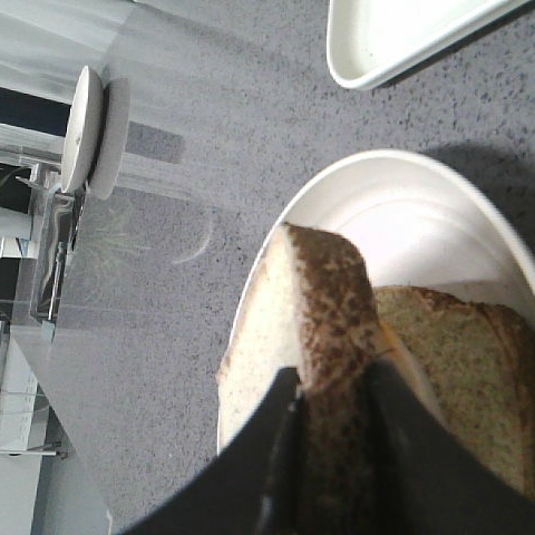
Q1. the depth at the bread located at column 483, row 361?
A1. 132 millimetres.

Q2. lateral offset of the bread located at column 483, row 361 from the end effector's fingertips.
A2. 34 millimetres to the right.

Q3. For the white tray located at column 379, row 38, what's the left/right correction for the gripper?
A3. 16 millimetres to the right.

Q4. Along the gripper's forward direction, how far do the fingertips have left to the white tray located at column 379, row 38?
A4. 147 millimetres.

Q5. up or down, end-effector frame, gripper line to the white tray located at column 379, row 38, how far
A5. 74 millimetres up.

